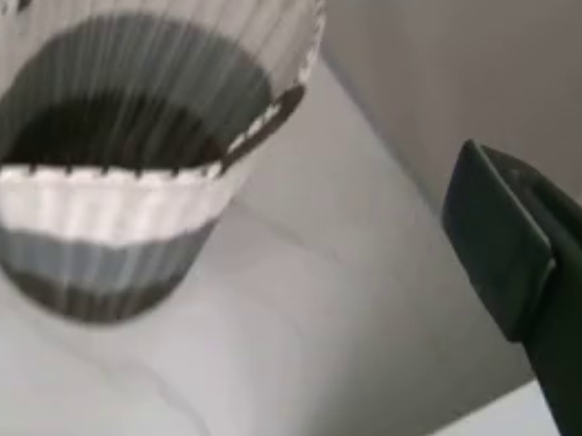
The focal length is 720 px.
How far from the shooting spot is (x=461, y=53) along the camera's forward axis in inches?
52.16

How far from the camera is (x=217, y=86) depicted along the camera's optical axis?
1.08 m

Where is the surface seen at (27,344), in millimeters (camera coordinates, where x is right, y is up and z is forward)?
(-379, -186, 988)

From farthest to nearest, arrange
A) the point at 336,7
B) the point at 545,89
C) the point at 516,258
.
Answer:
the point at 336,7
the point at 545,89
the point at 516,258

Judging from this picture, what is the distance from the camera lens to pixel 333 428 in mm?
1145

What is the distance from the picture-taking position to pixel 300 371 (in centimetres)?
116.6

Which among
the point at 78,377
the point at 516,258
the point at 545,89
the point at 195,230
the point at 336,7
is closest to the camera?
the point at 516,258

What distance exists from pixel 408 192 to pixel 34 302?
2.503 ft

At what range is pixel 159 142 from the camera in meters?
1.14

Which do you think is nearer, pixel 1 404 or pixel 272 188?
pixel 1 404

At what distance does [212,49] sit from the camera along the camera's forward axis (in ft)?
3.42

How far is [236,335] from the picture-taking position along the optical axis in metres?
1.15

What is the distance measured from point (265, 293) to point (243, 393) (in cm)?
17.5

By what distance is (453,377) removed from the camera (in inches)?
50.55

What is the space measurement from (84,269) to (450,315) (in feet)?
2.38

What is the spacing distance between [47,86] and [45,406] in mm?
454

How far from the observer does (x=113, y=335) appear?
105.8cm

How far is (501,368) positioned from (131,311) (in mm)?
666

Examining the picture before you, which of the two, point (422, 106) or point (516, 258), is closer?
point (516, 258)

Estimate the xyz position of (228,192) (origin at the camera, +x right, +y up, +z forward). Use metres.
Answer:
(-0.072, 0.029, 0.800)

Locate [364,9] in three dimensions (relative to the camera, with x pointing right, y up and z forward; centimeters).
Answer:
(14.0, 41.4, 145.7)

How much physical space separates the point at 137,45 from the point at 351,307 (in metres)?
0.57

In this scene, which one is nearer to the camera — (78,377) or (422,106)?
(78,377)
